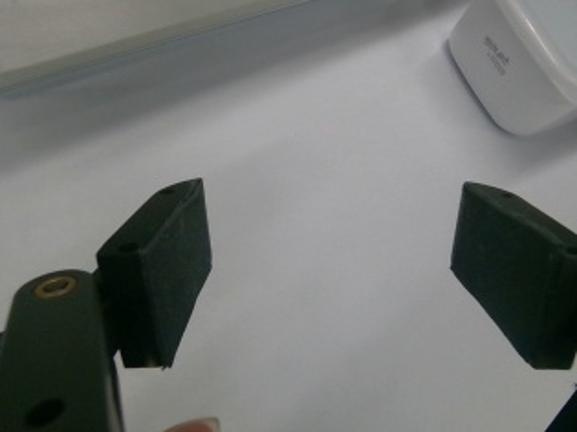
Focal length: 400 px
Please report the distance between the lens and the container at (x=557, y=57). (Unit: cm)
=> Roughly 23.4 cm.
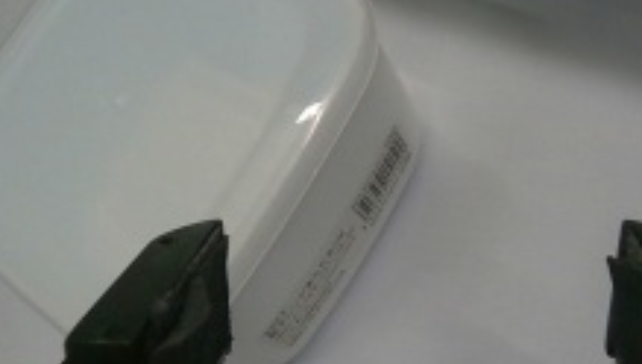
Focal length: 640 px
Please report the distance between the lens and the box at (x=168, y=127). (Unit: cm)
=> Roughly 16.7 cm.
